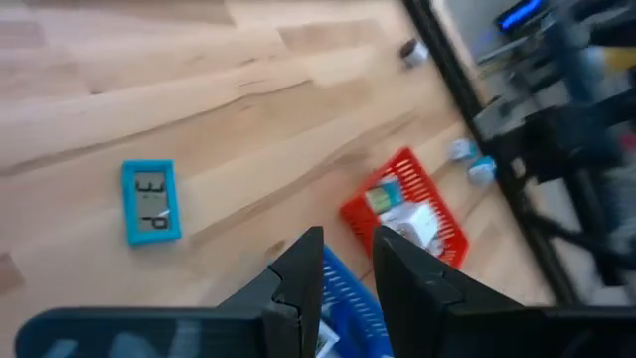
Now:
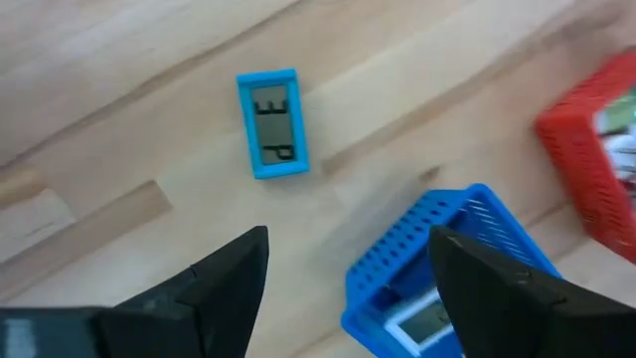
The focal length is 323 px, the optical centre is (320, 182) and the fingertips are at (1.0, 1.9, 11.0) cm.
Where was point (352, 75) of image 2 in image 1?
[215, 172]
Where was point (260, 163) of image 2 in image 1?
[137, 230]
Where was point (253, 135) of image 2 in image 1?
[133, 207]
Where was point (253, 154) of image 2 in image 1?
[131, 223]
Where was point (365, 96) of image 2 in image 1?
[225, 187]
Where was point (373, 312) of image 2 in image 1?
out of view
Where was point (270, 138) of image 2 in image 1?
[147, 211]
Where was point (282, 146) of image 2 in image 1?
[158, 217]
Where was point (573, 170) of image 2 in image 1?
[369, 239]
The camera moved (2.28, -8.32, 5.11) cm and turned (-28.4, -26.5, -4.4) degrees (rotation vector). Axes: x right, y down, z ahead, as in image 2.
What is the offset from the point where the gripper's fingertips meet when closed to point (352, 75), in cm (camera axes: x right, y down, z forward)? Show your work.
Match in image 1: (215, 172)
Lens distortion: small
With the camera's turn undone = (215, 172) rotated by (28.4, 26.5, 4.4) degrees = (375, -8)
Parallax in y = -8 - 75 = -83 px
Pixels from centre = -8 - 182 = -190 px
Depth = (focal length * move down - pixels from centre * move ahead) / parallax = (323 * (-8.32) - (-190) * 5.11) / (-83) = (-2687.36 - (-970.9)) / (-83) = -1716.46 / (-83) = 20.7 cm
Right of the camera = (x - centre x) * depth / focal length = (352 - 320) * 20.7 / 323 = 2.1 cm
Down from the camera = (y - centre y) * depth / focal length = (75 - 182) * 20.7 / 323 = -6.9 cm
From the fingertips = (right, down, depth) - fingertips = (2.1, -6.9, 20.7) - (1.0, 1.9, 11.0) = (1.1, -8.8, 9.7) cm
If I closed now, would that point be between the fingertips? no
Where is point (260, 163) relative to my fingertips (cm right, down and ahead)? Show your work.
Match in image 1: (137, 230)
Lens distortion: small
With the camera's turn undone = (137, 230) rotated by (28.4, 26.5, 4.4) degrees = (304, 59)
Parallax in y = 59 - 163 = -104 px
Pixels from centre = 59 - 182 = -123 px
Depth = (focal length * move down - pixels from centre * move ahead) / parallax = (323 * (-8.32) - (-123) * 5.11) / (-104) = (-2687.36 - (-628.53)) / (-104) = -2058.83 / (-104) = 19.8 cm
Right of the camera = (x - centre x) * depth / focal length = (260 - 320) * 19.8 / 323 = -3.7 cm
Down from the camera = (y - centre y) * depth / focal length = (163 - 182) * 19.8 / 323 = -1.2 cm
From the fingertips = (right, down, depth) - fingertips = (-3.7, -1.2, 19.8) - (1.0, 1.9, 11.0) = (-4.7, -3.1, 8.8) cm
If I closed now, would that point be between the fingertips? no
